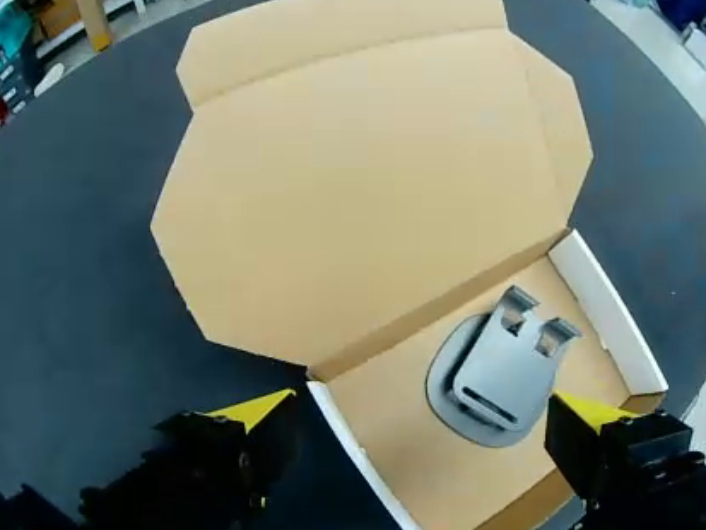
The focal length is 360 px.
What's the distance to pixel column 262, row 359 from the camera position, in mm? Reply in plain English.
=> Seen from the camera, pixel column 262, row 359 lies at a depth of 220 millimetres.
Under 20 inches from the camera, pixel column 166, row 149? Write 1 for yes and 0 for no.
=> 1
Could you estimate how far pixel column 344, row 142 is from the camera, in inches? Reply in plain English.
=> Looking through the camera, pixel column 344, row 142 is about 6.4 inches away.
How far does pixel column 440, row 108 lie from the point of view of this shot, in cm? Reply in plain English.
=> Pixel column 440, row 108 is at a depth of 17.1 centimetres.
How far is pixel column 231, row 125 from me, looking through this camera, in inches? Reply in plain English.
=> In camera coordinates, pixel column 231, row 125 has a depth of 5.8 inches.
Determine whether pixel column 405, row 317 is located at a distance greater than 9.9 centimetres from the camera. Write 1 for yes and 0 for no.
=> 1
